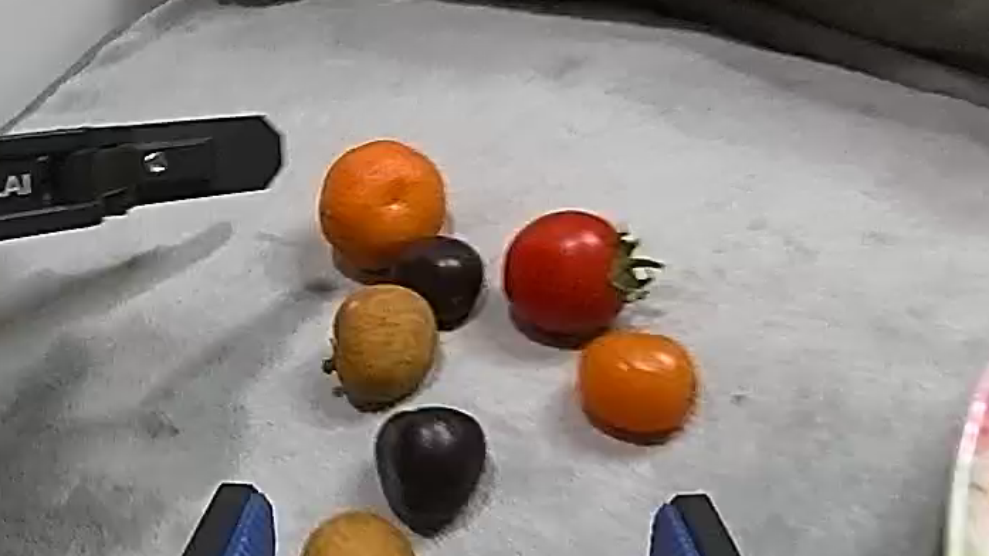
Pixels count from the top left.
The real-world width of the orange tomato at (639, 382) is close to 27 millimetres.
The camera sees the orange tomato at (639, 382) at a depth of 193 millimetres.
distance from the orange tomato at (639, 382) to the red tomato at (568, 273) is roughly 35 millimetres
